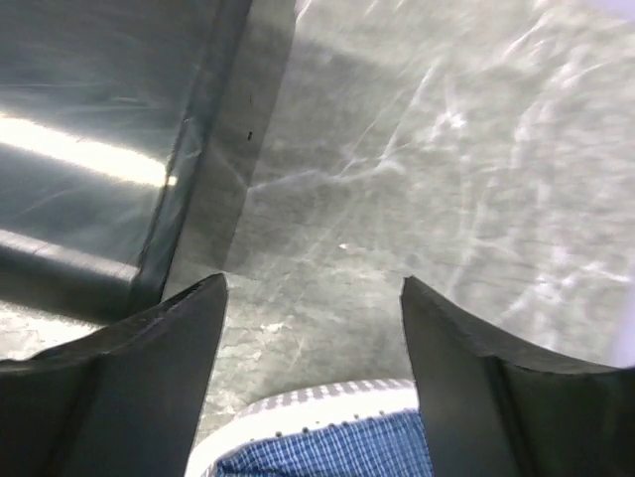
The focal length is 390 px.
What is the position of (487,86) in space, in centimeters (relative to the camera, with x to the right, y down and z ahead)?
(13.7, -12.6, 32.7)

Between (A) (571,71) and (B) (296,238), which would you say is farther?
(A) (571,71)

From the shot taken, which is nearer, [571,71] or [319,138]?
[319,138]

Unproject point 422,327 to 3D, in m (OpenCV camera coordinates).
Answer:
(0.028, 0.026, 0.114)

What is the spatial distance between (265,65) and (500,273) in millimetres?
259

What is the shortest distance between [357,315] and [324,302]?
0.029m

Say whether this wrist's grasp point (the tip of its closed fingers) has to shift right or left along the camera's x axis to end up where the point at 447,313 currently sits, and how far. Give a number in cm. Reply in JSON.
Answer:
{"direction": "right", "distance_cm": 3.8}

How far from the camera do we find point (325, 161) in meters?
0.311

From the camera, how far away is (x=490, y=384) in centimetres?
6.6

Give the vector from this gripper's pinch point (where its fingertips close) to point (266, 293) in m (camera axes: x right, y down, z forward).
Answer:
(-0.041, 0.027, 0.159)

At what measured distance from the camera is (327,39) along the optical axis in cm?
30.8

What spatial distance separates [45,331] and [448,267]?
0.319 m

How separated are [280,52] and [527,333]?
314 mm

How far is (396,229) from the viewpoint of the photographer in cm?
32.1

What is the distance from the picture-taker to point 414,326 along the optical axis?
12.5 cm

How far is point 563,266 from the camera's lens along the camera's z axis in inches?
13.49

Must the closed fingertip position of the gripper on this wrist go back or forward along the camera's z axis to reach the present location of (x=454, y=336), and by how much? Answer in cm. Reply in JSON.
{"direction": "back", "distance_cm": 6.2}

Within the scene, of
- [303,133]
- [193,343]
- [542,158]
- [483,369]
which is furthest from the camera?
[542,158]

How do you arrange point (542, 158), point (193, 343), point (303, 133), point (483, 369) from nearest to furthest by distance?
point (483, 369) < point (193, 343) < point (303, 133) < point (542, 158)

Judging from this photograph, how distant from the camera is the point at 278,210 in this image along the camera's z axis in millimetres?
308

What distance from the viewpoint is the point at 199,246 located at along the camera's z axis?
30.1 cm

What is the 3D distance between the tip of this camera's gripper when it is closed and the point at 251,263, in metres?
0.166

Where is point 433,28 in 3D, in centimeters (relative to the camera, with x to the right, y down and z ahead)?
(8.9, -17.1, 31.9)

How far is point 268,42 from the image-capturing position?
0.302 metres

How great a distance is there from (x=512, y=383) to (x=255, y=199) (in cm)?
26.4

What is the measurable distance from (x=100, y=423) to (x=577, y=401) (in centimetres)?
7.5
